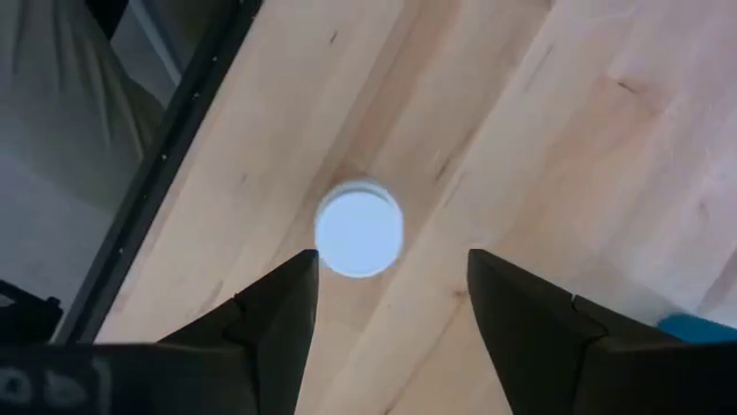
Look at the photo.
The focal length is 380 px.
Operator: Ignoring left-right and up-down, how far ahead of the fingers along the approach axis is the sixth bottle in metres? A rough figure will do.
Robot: 0.04 m
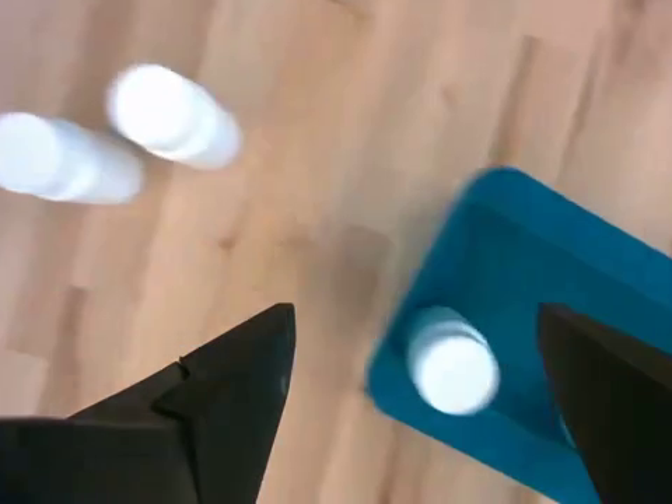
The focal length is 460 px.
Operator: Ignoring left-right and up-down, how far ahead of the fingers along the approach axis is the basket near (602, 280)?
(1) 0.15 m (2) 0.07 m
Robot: 1
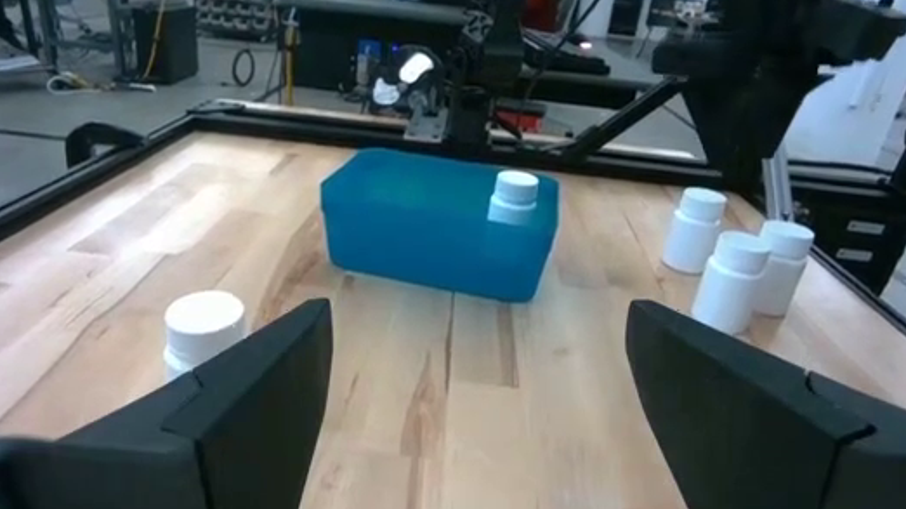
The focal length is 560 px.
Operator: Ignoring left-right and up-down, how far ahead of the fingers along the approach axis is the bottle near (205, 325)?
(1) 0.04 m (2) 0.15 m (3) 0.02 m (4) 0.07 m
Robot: 2
